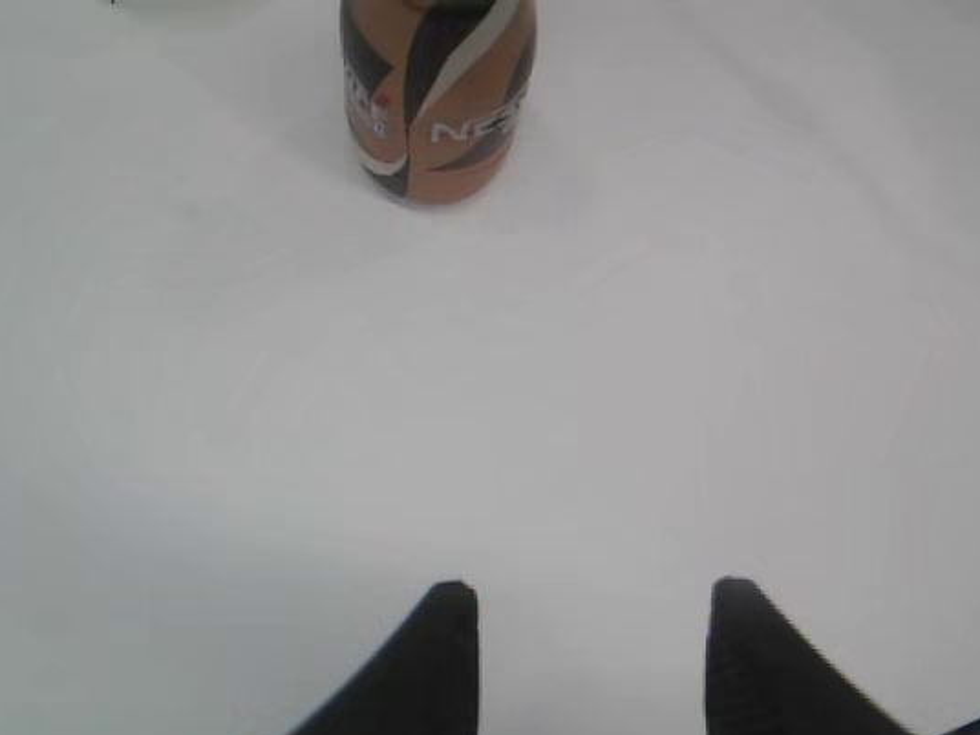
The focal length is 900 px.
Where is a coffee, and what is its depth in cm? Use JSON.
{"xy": [437, 110], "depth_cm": 26.1}
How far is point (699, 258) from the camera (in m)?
0.350
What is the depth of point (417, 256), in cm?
32.5
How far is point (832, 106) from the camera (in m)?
0.374
